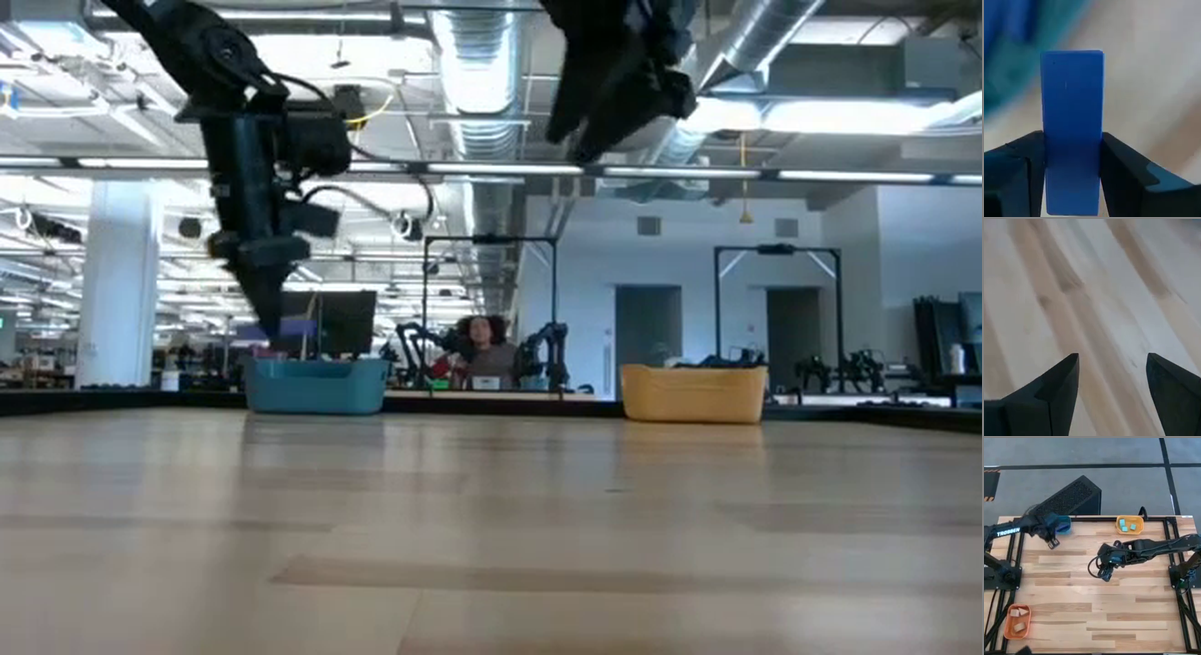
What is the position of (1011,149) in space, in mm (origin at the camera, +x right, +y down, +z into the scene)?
(-29, 15, 80)

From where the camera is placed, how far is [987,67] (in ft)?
0.590

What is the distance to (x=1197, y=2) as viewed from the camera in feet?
0.581

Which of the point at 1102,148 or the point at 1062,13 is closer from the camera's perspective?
the point at 1102,148

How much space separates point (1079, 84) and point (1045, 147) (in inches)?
1.20

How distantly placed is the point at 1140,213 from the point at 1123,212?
0.012 m

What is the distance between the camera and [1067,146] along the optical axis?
9.7cm

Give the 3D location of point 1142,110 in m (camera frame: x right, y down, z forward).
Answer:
(0.037, 0.002, 0.186)

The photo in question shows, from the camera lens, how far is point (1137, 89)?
0.605ft

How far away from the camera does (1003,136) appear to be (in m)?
0.191

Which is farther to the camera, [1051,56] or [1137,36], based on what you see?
[1137,36]

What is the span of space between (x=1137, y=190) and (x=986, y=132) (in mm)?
159

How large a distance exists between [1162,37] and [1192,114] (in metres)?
0.061

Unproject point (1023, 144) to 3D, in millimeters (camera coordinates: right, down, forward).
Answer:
(-27, 14, 88)

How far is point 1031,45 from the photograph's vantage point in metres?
0.178

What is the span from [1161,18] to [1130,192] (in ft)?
0.468

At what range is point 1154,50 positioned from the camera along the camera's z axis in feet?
0.594

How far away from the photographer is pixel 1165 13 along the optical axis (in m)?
0.178

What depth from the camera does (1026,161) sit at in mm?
73

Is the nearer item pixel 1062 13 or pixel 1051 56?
pixel 1051 56
